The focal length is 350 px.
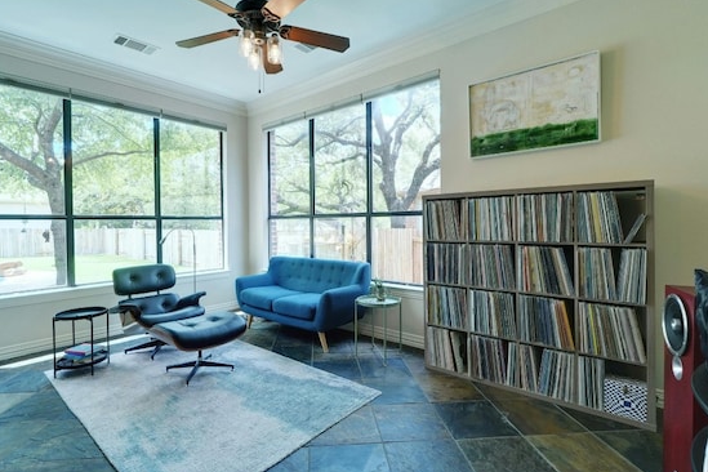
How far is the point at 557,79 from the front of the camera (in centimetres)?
263

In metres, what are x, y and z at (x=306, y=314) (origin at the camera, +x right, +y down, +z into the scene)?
(-0.48, 0.76, 3.45)

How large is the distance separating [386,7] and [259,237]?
343 cm

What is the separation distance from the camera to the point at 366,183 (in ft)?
13.1

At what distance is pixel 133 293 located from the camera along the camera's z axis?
3.50m

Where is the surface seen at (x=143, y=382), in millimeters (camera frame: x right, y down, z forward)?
(-1684, 1166, 2764)

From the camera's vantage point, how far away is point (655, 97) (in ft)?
7.67

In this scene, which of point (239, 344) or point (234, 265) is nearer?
point (239, 344)

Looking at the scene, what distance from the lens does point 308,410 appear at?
7.76 feet

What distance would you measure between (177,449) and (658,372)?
3053 mm

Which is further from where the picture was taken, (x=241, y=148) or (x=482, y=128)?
(x=241, y=148)

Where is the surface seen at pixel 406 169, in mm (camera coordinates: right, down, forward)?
(547, -702, 3700)

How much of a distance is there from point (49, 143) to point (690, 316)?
5120mm

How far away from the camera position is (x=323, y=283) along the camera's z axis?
408 centimetres

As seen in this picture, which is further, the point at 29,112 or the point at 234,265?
the point at 234,265

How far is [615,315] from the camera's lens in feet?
7.39

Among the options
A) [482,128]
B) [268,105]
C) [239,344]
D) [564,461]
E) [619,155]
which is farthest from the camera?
[268,105]

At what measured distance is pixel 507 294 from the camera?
2.67 meters

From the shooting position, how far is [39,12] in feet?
8.87

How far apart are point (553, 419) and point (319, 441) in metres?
1.48

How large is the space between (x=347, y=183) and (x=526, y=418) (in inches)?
113

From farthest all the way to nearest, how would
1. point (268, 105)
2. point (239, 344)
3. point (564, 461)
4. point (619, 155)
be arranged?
point (268, 105), point (239, 344), point (619, 155), point (564, 461)

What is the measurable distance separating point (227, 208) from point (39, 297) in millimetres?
2313
